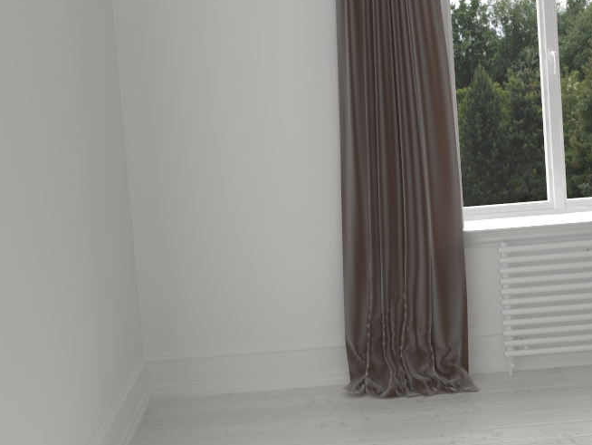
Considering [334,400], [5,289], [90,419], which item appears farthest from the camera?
[334,400]

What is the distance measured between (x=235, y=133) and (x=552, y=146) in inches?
63.3

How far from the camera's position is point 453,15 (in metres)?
4.00

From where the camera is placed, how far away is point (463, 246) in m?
3.63

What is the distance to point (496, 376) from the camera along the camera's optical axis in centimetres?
372

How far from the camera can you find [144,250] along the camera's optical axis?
3.70m

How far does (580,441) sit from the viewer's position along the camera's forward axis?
2.91 meters

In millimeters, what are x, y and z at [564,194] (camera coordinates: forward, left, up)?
(4084, -1355, 143)

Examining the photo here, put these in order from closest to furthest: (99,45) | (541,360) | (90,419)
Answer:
(90,419) < (99,45) < (541,360)

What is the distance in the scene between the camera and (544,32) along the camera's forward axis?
157 inches

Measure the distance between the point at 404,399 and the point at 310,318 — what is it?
0.57m

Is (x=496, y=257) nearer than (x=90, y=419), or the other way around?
(x=90, y=419)

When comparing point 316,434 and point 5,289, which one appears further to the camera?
point 316,434

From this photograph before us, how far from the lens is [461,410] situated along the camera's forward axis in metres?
3.32

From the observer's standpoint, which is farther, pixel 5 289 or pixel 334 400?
pixel 334 400

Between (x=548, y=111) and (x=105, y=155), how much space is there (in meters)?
2.22

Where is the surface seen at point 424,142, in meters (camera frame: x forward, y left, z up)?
(3.56, -0.57, 0.35)

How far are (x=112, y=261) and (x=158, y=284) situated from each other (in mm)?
546

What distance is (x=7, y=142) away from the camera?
201 centimetres

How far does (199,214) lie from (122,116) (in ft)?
1.87

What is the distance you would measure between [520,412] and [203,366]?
1.43 meters

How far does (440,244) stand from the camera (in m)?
3.59

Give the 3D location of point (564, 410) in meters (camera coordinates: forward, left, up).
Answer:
(3.23, -1.06, -0.74)
